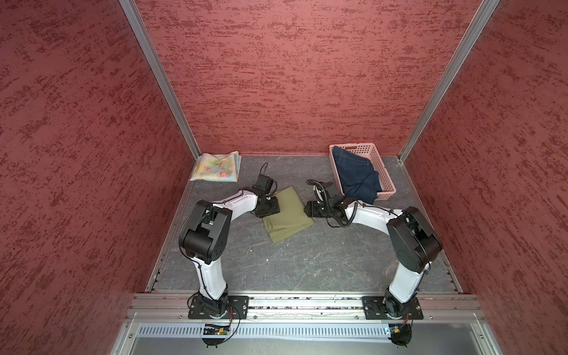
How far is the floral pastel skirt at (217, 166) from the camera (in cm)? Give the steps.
Physical size ≈ 23.9 cm
Edges: (194, 166), (240, 166)
Apparent size = 240 - 194 = 46 px
Focal length ≈ 210 px
Depth = focal length × physical size / apparent size = 210 × 23.9 / 46 = 109.1 cm
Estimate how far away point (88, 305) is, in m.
0.594
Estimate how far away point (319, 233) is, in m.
0.944
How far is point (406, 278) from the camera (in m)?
0.580
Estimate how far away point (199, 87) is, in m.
0.957
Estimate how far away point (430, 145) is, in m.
1.042
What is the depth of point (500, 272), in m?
0.688
